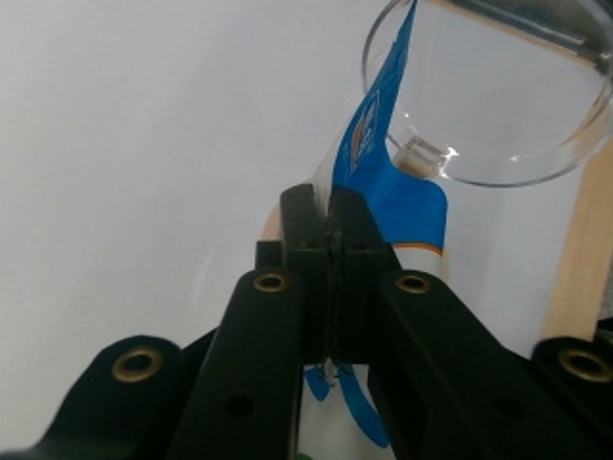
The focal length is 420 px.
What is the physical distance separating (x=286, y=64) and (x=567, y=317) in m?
0.26

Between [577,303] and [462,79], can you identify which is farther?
[462,79]

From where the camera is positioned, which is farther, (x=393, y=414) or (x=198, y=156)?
(x=198, y=156)

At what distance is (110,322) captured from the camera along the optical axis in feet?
0.80

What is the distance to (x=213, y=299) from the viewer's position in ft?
0.83

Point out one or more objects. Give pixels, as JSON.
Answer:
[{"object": "clear round bowl", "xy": [499, 106]}]

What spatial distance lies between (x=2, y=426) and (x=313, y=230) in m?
0.24

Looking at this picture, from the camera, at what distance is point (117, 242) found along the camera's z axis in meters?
0.26

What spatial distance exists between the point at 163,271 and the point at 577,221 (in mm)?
283

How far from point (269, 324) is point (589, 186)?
32.1cm

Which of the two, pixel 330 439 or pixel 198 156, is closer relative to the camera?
pixel 330 439

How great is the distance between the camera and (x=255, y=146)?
28.1 cm

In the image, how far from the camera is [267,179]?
10.87 inches

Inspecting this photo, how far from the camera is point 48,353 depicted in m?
0.24

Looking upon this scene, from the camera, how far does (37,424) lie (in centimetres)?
22.7

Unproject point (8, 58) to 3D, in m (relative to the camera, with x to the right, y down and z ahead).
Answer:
(-0.208, -0.120, 0.281)

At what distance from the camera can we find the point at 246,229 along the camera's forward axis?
266 mm

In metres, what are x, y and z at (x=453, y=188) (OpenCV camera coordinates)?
(0.100, -0.028, 0.287)
